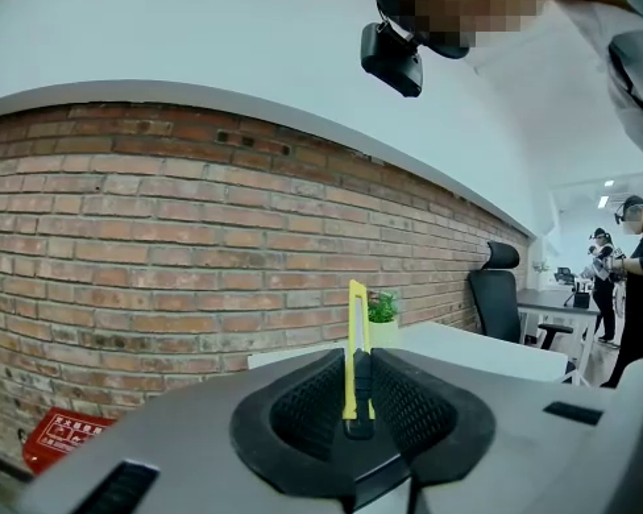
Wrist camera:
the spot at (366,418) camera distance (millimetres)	91
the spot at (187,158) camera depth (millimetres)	502
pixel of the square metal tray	Not in the image
